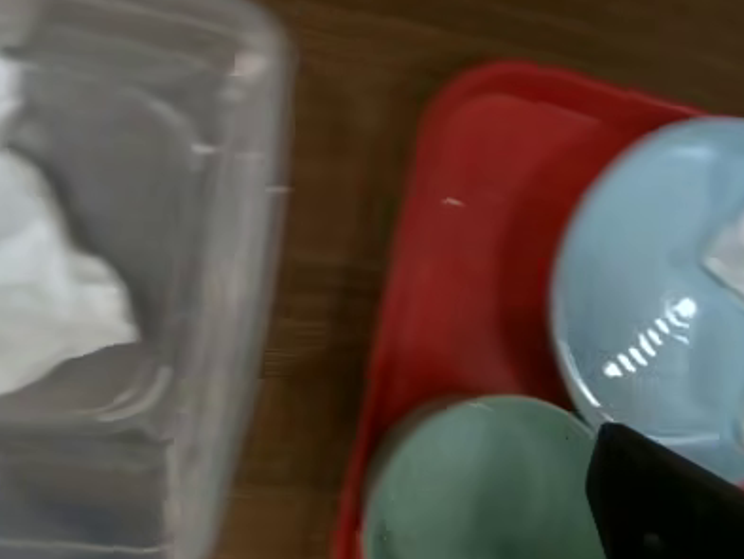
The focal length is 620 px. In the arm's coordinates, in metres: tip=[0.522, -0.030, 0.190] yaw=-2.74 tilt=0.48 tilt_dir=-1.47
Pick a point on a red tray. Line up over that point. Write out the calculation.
Red tray: at (449, 235)
Where the gripper would land: (230, 307)
Gap right in the image ≈ 0.107 m
Gap up in the image ≈ 0.035 m
Image right, in the arm's axes = (cos(yaw), sin(yaw)) = (cos(-2.74), sin(-2.74)) = (-0.920, -0.391)
Image up, in the arm's axes = (-sin(yaw), cos(yaw)) = (0.391, -0.920)
Move = gap right × image right + gap up × image up = 0.107 × (-0.920, -0.391) + 0.035 × (0.391, -0.920) = (-0.085, -0.074) m
Goal = tip + move = (0.522, -0.030) + (-0.085, -0.074) = (0.437, -0.104) m
Length of the move = √((-0.085)² + (-0.074)²) = 0.113 m
Lined up to begin with (within 0.02 m)? 0.113 ≥ 0.02, so no
